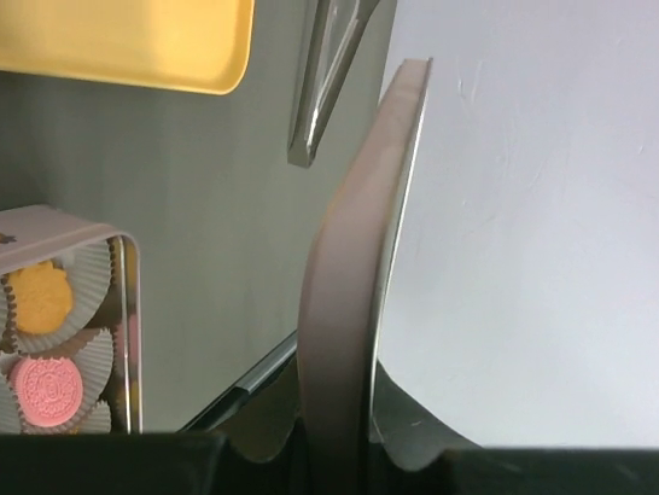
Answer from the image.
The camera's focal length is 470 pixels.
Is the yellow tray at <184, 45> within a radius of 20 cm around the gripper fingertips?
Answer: No
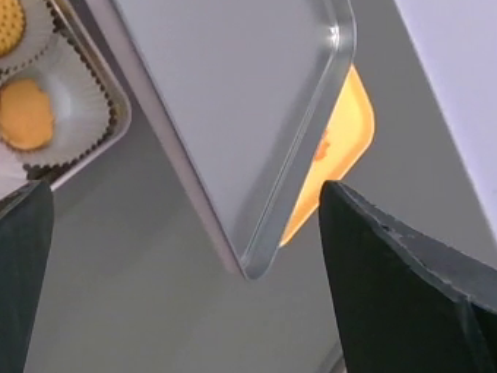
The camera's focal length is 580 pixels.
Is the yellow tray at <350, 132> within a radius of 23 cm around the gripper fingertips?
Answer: No
